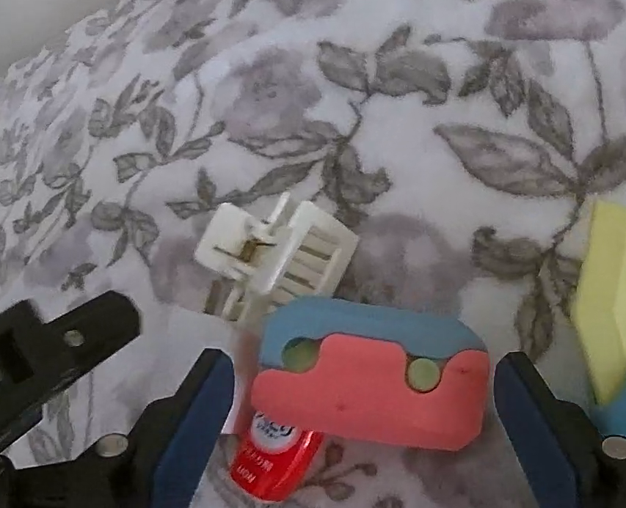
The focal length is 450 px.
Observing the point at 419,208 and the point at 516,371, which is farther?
the point at 419,208

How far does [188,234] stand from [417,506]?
0.160 meters

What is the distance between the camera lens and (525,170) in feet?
0.512

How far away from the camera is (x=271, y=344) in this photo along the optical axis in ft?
0.445

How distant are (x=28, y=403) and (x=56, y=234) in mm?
244

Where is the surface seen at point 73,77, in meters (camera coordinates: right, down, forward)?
(-0.240, -0.169, 0.376)

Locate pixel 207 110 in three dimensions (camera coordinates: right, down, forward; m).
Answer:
(-0.063, -0.083, 0.249)

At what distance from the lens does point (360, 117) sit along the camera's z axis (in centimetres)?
19.8

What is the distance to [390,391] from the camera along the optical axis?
12.7cm

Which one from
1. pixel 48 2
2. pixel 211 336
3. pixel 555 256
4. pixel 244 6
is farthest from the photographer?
pixel 48 2

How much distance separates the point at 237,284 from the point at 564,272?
113mm

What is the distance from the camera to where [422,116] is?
18.4cm

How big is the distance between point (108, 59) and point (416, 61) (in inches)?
11.69

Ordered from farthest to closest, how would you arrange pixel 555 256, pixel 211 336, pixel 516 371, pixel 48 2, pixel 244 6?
pixel 48 2, pixel 244 6, pixel 211 336, pixel 555 256, pixel 516 371

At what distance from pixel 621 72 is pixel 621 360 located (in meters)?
0.135

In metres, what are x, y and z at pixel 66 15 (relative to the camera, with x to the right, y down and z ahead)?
(-0.330, -0.301, 0.465)

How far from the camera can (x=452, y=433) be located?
0.121 m

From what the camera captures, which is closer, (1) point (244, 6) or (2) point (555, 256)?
(2) point (555, 256)

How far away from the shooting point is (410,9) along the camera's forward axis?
0.686 ft

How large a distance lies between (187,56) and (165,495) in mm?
286

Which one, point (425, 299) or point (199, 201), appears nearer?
point (425, 299)

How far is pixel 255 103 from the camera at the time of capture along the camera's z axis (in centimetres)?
23.2

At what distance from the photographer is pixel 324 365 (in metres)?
0.131
